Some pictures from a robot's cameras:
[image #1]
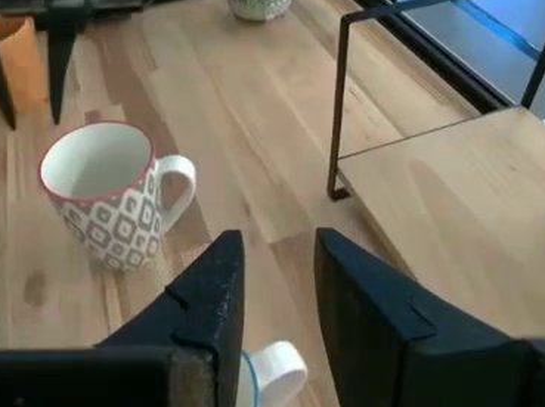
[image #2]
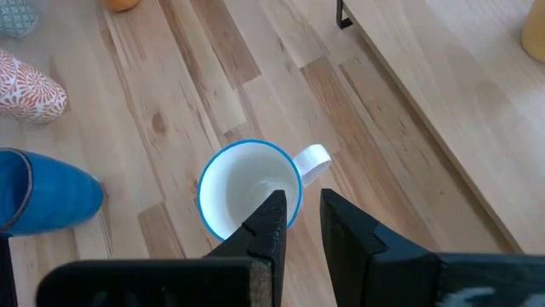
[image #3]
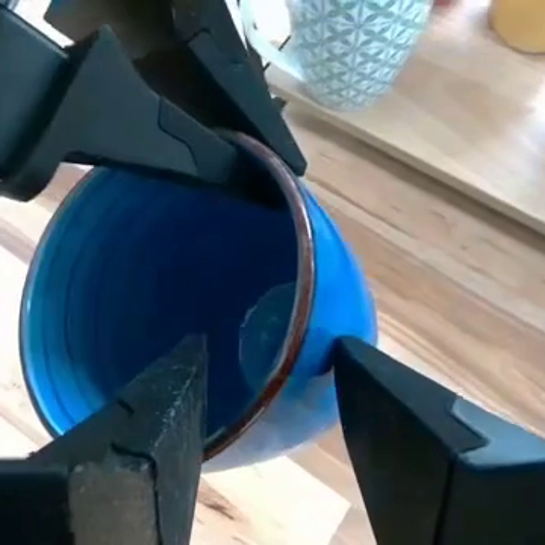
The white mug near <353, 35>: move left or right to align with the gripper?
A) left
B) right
A
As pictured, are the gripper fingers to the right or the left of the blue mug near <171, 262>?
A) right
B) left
A
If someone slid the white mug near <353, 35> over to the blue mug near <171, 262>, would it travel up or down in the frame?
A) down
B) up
A
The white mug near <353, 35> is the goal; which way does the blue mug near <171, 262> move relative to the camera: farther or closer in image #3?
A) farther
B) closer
A
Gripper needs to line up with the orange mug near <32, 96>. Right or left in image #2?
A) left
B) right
A
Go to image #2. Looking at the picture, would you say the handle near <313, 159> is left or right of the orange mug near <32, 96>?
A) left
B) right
B
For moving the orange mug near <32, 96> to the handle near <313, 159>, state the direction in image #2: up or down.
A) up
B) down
B
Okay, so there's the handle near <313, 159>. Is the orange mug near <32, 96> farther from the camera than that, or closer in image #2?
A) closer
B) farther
B
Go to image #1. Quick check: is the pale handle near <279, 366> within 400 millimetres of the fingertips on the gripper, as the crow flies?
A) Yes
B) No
A
